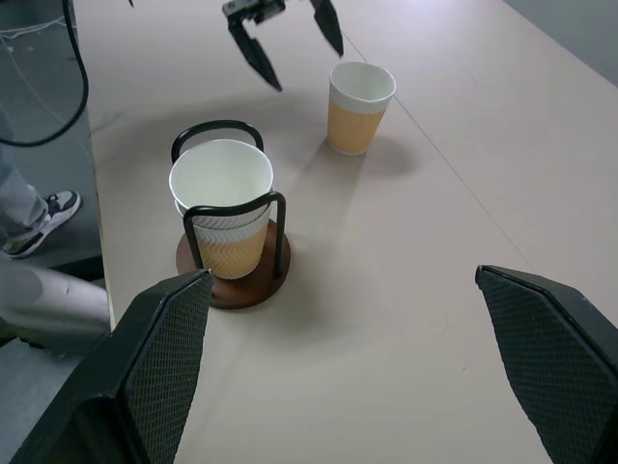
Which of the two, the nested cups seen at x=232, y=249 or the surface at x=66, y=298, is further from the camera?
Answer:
surface at x=66, y=298
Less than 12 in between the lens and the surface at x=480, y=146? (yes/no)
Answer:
No.
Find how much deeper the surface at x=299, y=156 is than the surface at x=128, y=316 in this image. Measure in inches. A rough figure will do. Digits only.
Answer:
15
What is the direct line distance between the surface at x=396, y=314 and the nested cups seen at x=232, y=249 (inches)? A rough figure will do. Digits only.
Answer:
7
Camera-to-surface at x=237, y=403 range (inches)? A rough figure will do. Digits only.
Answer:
12
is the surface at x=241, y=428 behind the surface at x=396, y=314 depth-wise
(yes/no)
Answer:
No.
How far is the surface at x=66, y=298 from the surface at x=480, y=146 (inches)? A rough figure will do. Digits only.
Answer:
22
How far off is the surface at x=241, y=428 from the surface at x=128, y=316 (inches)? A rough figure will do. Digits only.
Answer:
10
